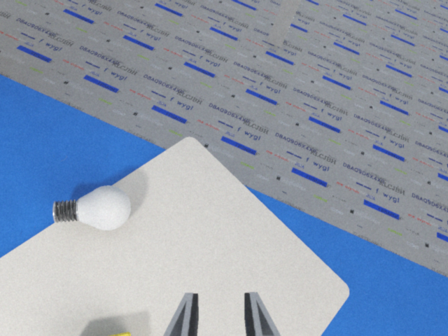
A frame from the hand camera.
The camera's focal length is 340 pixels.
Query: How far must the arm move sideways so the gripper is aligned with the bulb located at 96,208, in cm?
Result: 13.7 centimetres to the left
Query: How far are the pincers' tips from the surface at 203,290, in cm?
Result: about 28.5 centimetres
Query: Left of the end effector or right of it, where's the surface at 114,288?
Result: left
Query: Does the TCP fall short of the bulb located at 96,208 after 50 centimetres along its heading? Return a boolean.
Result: false
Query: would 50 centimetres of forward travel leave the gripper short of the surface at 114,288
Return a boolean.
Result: false
